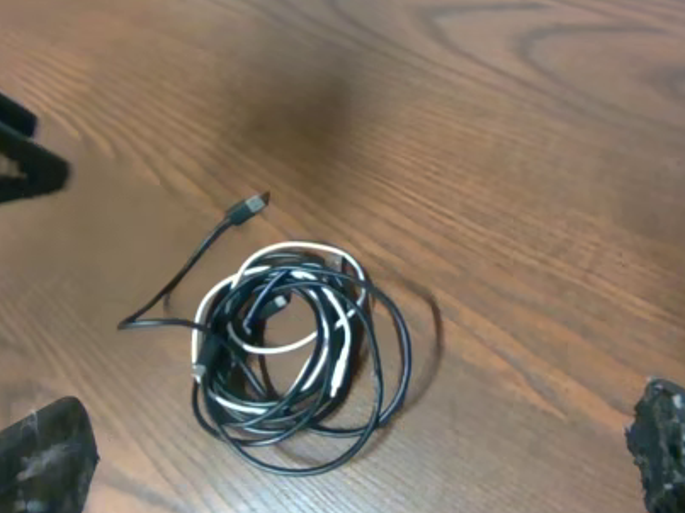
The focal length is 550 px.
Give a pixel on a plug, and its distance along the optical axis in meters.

(252, 206), 0.450 meters

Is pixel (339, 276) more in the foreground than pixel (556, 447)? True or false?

False.

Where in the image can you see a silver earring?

I can't tell, because I don't see any silver earring.

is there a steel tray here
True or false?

False.

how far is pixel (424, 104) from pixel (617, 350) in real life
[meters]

It comes to 0.233 meters.

